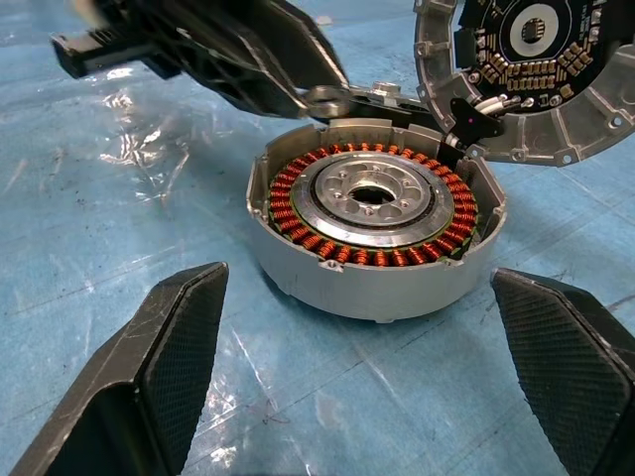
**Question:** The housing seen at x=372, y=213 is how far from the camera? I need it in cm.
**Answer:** Around 13.4 centimeters.

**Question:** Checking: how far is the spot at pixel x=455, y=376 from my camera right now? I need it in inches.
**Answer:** About 4.8 inches from the camera.

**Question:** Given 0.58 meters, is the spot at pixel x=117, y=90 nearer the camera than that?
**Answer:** yes

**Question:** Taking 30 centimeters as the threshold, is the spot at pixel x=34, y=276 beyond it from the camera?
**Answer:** no

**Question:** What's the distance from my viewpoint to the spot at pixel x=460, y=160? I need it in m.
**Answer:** Approximately 0.156 meters.

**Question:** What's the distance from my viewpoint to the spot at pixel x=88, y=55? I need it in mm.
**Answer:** It's about 134 millimeters away.

